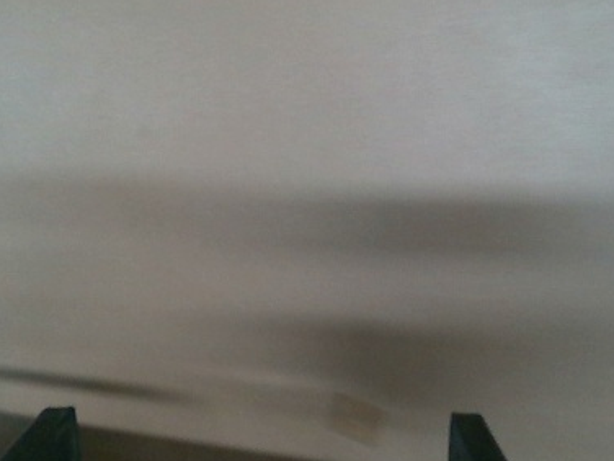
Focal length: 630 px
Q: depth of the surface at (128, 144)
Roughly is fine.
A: 0.36 m.
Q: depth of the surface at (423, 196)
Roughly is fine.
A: 0.32 m.
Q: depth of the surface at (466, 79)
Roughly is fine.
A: 0.30 m.
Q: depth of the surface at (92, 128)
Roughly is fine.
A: 0.37 m.
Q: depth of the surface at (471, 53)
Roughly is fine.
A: 0.30 m.
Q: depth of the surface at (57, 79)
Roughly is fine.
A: 0.37 m.
